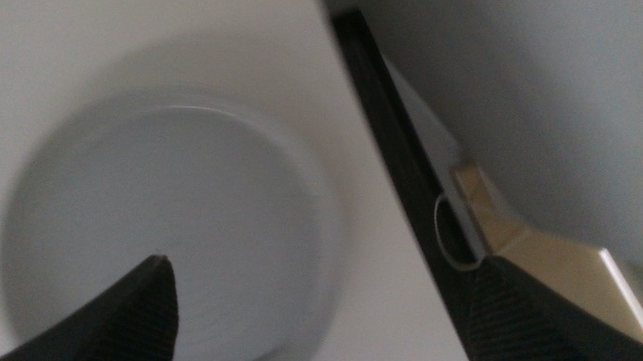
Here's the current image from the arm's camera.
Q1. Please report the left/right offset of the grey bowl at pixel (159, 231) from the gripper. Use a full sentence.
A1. Compared with the fingertips, the grey bowl at pixel (159, 231) sits off to the side by 8.4 cm left.

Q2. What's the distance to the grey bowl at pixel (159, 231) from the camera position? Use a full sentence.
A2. Along the camera's viewing axis, the grey bowl at pixel (159, 231) is 28.3 cm out.

